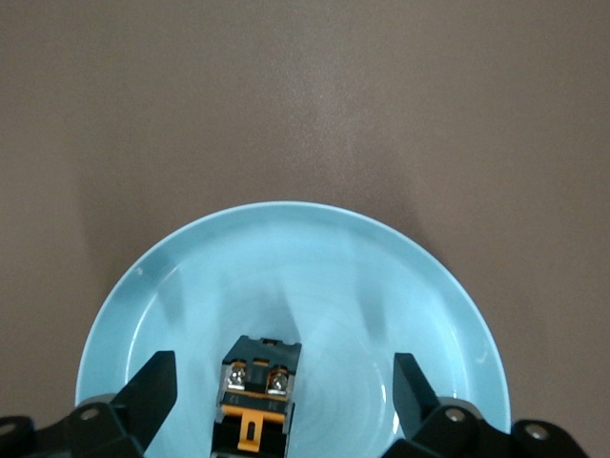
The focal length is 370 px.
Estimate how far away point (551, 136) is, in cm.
16.5
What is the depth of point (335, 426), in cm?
17.1
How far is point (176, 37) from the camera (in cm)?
17.2
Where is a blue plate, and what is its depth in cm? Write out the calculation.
Pixel: (322, 277)
Edge pixels: (91, 330), (488, 330)
Apparent size = 488 - 91 = 397 px
True size ~ 16.8 cm
Depth = focal length * true size / apparent size = 370 * 16.8 / 397 = 15.7 cm
